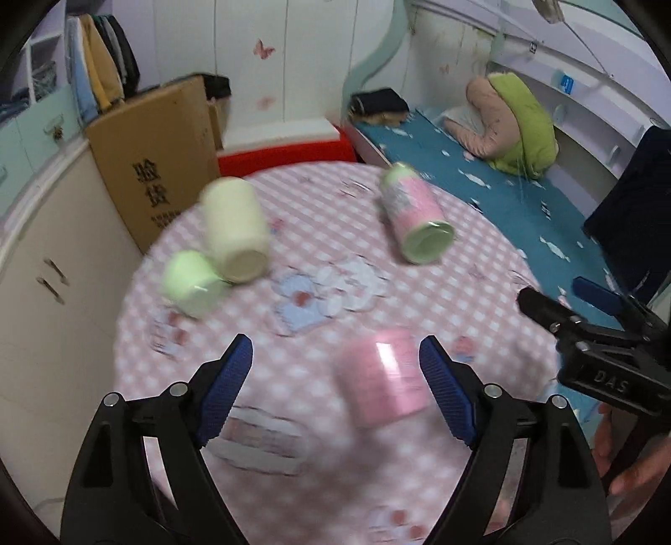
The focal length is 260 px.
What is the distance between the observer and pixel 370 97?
1233 millimetres

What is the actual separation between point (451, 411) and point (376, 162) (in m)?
1.259

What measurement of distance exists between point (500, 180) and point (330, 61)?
117.6 centimetres

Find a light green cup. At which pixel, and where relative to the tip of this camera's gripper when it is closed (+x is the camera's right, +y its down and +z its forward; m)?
(191,283), offset (-0.135, -0.022, 0.083)

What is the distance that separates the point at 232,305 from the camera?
258mm

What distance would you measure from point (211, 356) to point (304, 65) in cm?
158.2

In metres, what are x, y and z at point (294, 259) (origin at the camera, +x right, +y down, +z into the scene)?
(-0.050, -0.013, 0.303)

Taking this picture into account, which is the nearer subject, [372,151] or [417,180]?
[417,180]

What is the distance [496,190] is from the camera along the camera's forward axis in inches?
39.39

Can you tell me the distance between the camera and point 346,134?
1449 millimetres

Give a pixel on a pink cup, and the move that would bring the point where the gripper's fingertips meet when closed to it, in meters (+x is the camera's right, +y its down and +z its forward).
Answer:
(380, 377), offset (0.031, 0.041, 0.039)

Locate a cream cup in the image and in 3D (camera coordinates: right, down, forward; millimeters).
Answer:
(235,227), at (-99, -43, 238)

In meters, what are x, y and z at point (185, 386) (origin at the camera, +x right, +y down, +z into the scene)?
(-0.051, 0.039, 0.070)

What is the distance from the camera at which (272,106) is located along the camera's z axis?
51.25 inches

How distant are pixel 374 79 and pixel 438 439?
5.844ft

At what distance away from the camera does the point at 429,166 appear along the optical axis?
3.453ft

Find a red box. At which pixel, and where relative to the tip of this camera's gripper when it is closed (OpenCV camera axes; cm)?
(285, 155), offset (-26.3, -63.5, 111.0)

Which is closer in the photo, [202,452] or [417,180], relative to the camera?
[202,452]

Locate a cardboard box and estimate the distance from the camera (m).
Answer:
(155, 168), 0.731 m

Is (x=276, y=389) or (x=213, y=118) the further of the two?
(x=213, y=118)

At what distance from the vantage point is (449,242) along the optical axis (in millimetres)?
282

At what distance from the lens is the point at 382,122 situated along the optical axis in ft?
4.243

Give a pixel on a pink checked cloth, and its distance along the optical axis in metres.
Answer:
[482,268], 0.309 metres
